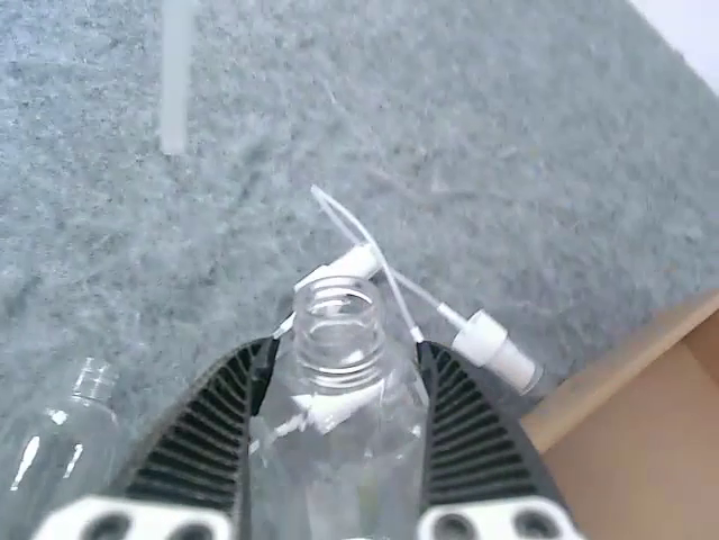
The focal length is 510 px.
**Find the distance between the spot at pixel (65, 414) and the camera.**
About 22.9 cm from the camera.

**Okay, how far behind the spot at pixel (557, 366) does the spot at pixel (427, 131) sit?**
About 4.5 cm.

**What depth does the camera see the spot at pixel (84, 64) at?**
Estimated at 29.0 cm.

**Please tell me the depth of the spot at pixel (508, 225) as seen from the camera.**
Depth: 30.8 cm.

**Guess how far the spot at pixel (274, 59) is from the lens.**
Depth: 32.3 cm.

